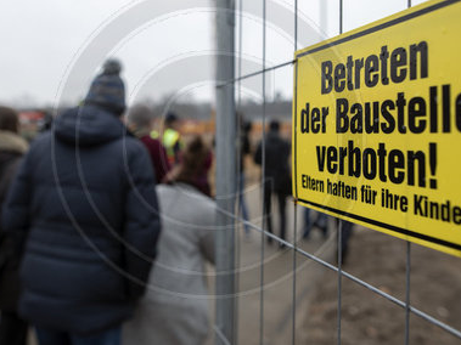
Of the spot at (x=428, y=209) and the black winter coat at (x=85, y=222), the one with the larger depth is the black winter coat at (x=85, y=222).
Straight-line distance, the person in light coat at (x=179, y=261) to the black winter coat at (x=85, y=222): forty-two centimetres.
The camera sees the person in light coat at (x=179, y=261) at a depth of one hundred seventy-two centimetres.
